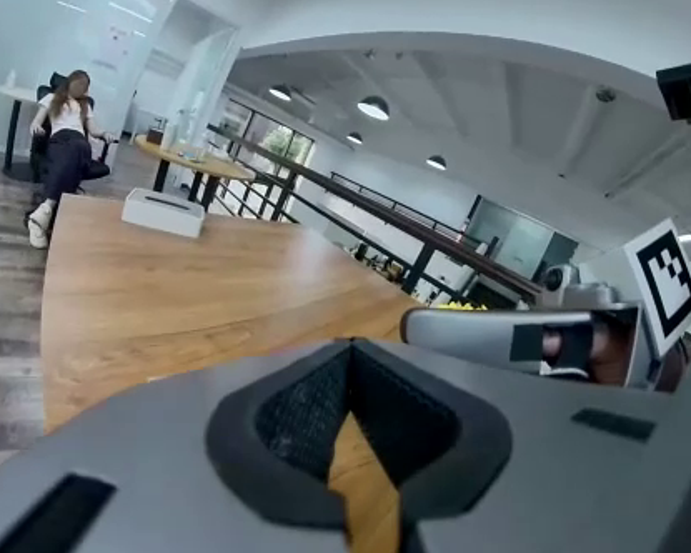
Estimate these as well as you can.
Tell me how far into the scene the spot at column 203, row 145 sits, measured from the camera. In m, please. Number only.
1.6
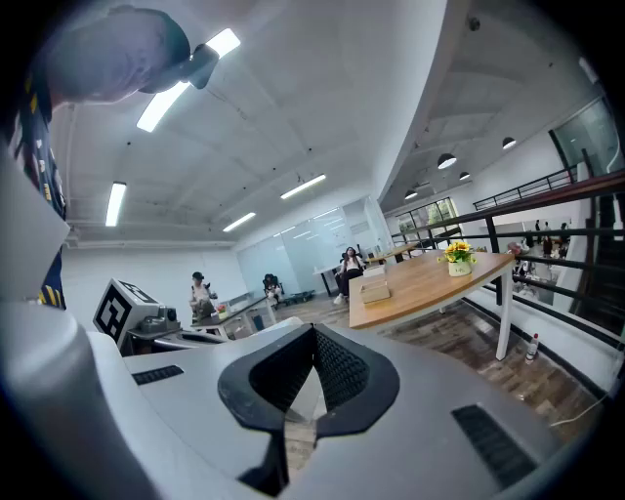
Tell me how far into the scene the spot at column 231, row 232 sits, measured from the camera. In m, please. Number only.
5.0
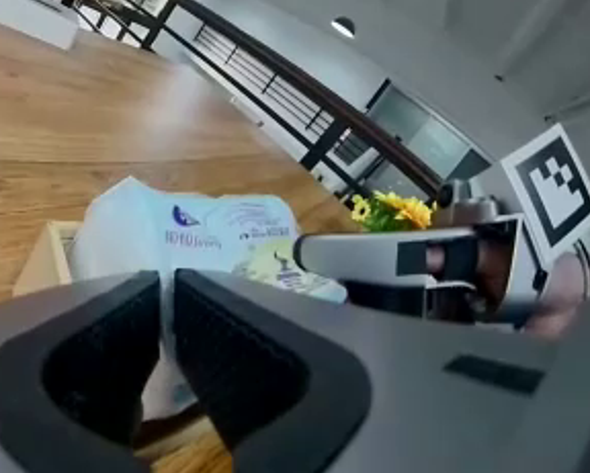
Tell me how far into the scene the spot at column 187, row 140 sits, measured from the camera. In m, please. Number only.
0.5
